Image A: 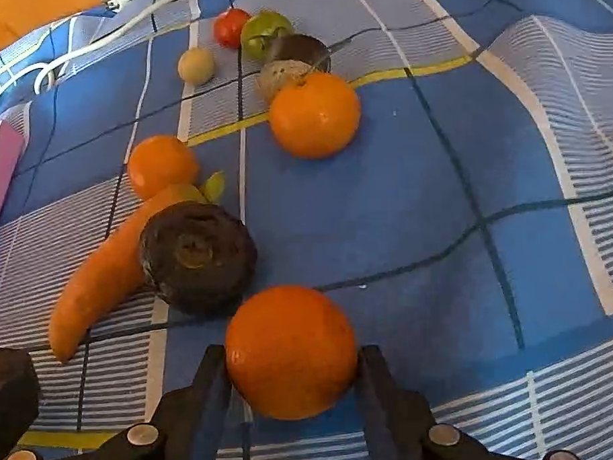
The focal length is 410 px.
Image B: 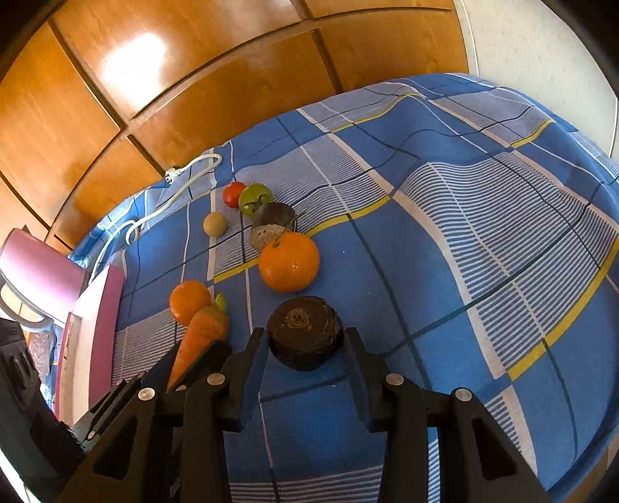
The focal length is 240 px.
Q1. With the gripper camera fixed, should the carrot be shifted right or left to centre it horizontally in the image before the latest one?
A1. Right.

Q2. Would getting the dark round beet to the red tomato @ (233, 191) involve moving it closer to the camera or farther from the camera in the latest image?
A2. Farther.

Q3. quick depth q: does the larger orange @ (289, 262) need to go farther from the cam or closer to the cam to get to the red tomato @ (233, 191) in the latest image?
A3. Farther.

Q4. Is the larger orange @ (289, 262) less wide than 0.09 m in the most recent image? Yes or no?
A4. Yes.

